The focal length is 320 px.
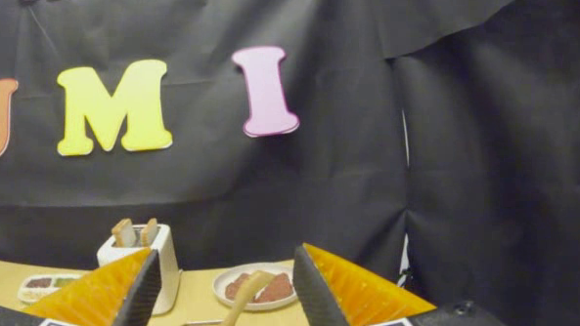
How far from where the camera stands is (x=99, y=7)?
77.0 cm

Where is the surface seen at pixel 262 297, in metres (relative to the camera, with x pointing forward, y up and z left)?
(0.600, -0.317, 0.042)

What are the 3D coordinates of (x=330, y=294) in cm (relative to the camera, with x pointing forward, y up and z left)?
(11.5, -5.9, -1.8)

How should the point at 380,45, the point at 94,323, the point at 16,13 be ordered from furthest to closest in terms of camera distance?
the point at 380,45
the point at 16,13
the point at 94,323

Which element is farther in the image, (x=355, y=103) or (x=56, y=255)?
(x=355, y=103)

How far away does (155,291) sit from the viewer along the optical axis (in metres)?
0.129

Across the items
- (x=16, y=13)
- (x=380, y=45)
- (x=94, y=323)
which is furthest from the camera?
(x=380, y=45)

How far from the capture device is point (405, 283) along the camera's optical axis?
44.14 inches

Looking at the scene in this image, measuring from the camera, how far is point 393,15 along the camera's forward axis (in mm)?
969

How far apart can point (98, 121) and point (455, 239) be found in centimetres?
116.3

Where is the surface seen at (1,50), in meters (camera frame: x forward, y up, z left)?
(0.611, 0.385, 0.884)

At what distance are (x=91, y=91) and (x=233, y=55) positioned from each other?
1.514 feet

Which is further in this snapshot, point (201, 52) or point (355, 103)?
point (355, 103)

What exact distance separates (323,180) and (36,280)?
0.883 meters

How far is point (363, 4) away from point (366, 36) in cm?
16.6

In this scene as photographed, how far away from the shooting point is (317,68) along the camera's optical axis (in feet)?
3.238

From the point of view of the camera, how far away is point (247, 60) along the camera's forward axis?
914 millimetres

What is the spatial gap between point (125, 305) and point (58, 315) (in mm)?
26

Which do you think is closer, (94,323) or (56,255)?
(94,323)

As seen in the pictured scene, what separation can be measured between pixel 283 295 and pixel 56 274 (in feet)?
1.868

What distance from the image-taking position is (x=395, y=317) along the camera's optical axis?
0.096 meters

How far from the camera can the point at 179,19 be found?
0.875 meters

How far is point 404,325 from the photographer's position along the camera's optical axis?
81 millimetres
